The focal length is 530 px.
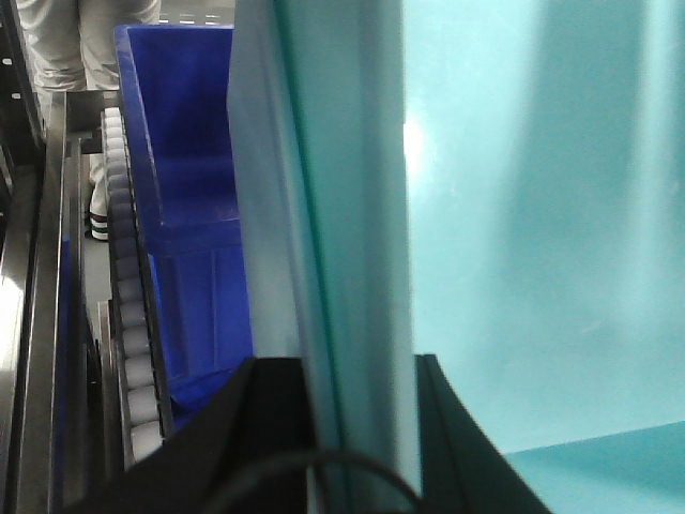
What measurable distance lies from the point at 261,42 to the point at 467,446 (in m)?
0.083

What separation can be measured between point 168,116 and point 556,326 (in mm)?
703

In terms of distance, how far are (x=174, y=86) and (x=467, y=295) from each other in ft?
2.217

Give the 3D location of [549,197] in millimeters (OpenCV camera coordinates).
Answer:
(86, -14, 209)

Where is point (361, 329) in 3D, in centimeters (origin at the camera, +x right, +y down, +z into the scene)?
(0.5, 1.4, 8.0)

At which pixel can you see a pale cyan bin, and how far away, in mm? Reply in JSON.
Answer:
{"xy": [536, 213], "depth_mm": 208}

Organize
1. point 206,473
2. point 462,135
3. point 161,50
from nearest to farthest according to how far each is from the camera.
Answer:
point 206,473 < point 462,135 < point 161,50

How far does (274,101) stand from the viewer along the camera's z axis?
9.7 centimetres

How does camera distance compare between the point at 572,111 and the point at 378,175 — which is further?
the point at 572,111

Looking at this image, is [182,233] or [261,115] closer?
[261,115]

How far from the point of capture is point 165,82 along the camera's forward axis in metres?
0.772

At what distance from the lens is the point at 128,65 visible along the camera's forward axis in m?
0.657

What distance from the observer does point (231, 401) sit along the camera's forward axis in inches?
3.57

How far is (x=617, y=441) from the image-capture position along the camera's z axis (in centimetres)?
24.1

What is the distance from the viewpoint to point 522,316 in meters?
0.218

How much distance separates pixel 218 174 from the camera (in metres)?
0.785

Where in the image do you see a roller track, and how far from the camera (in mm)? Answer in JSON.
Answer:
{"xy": [128, 321], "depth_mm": 539}

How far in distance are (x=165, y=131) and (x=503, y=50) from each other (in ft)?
2.275

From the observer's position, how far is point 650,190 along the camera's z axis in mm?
226
